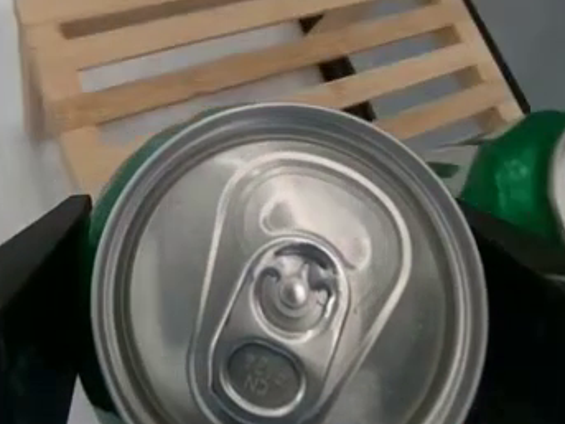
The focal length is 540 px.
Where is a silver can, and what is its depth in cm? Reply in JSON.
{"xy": [289, 317], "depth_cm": 7.9}
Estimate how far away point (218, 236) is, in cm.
8.2
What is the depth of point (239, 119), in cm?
8.8
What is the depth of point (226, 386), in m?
0.076
